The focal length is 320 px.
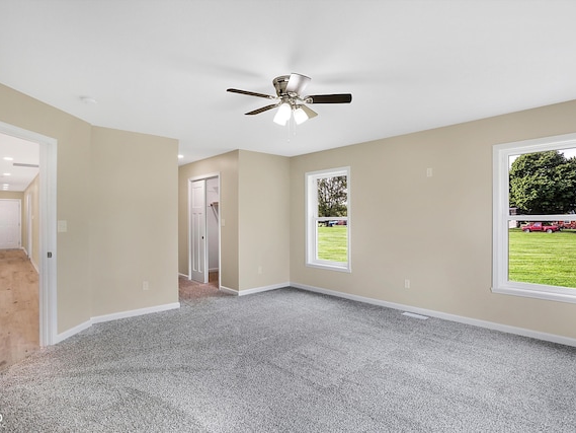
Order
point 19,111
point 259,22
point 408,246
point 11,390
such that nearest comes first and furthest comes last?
1. point 259,22
2. point 11,390
3. point 19,111
4. point 408,246

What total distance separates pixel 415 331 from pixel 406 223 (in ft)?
4.88

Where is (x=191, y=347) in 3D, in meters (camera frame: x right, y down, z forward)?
(-0.96, 1.31, 3.26)

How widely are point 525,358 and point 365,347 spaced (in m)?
1.45

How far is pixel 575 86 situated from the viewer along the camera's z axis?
2.84 meters

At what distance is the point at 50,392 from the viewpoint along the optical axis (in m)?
2.45

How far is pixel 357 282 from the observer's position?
511 centimetres

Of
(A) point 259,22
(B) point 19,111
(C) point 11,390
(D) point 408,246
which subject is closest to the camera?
(A) point 259,22

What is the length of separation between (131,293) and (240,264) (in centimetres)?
171

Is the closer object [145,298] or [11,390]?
[11,390]

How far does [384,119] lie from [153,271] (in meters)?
3.70

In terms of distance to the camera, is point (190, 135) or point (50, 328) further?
point (190, 135)

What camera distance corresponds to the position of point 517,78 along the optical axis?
268 centimetres

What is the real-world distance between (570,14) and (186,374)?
3631 millimetres

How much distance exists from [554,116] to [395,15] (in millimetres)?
2592

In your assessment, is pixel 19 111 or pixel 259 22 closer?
pixel 259 22

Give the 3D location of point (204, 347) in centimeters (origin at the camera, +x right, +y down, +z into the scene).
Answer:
(-83, 131, 326)

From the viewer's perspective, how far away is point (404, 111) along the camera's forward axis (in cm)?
352

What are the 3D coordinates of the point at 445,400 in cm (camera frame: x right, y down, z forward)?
(113, 131, 227)

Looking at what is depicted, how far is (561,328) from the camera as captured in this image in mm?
3228

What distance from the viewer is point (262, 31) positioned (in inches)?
80.4

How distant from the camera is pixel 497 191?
366 centimetres

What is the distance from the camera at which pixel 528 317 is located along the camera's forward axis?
3.43 metres
